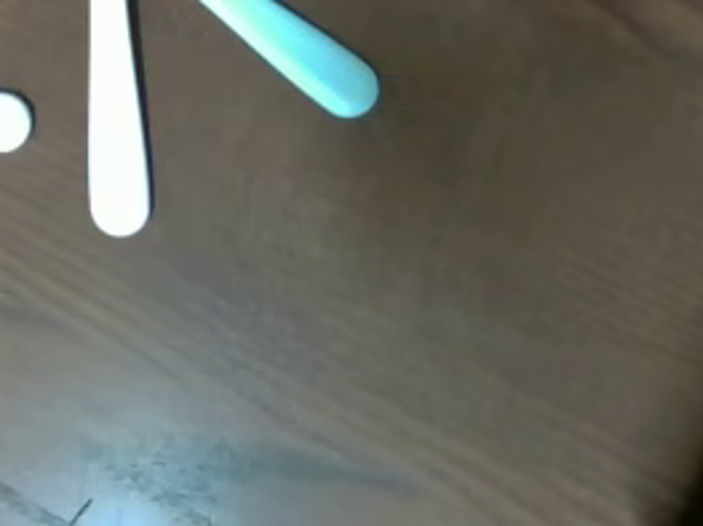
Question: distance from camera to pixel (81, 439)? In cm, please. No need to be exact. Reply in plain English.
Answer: The camera sees pixel (81, 439) at a depth of 32 cm.

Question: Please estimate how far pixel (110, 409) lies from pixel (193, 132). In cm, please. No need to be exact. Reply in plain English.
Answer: Measured in 3D, the distance from pixel (110, 409) to pixel (193, 132) is 11 cm.

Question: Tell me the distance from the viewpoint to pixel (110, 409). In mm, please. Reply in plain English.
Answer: The camera sees pixel (110, 409) at a depth of 320 mm.

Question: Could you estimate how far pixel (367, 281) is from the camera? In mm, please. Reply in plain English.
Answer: Looking through the camera, pixel (367, 281) is about 330 mm away.

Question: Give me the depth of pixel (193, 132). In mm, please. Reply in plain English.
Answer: Measured from the camera, pixel (193, 132) is 328 mm away.

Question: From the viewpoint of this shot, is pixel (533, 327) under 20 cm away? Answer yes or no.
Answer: No.

